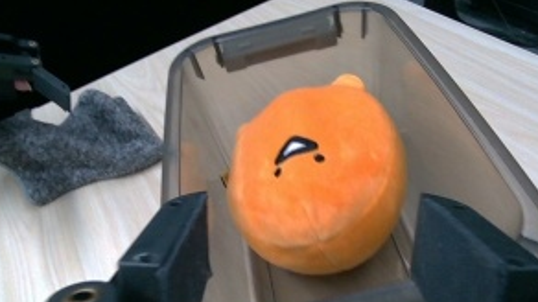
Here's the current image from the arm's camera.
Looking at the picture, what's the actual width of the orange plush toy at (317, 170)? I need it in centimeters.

11.3 cm

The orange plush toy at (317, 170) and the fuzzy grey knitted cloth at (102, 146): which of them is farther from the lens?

The fuzzy grey knitted cloth

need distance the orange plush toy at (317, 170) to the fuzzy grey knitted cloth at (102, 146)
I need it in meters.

0.260 m

